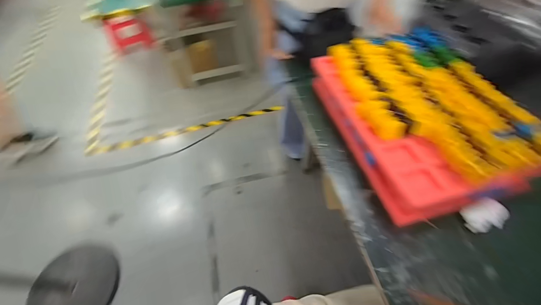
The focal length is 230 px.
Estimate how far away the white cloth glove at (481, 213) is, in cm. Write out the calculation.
Edge pixels: (459, 213), (509, 213)
True size ~ 11.0 cm
Size in pixels = 509 - 459 = 50 px
Distance = focal length * true size / size in pixels = 230 * 11.0 / 50 = 50.6 cm
